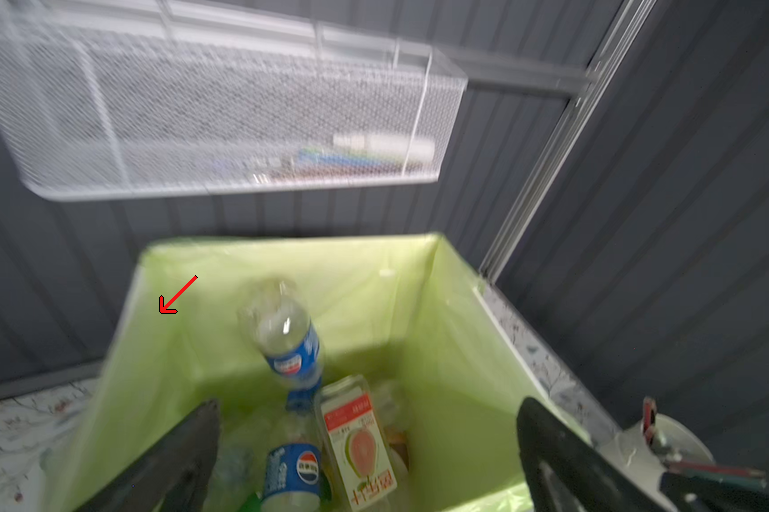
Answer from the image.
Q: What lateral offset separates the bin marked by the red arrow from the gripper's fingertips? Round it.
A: 16 cm to the left.
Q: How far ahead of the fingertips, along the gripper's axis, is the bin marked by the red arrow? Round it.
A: About 14 cm.
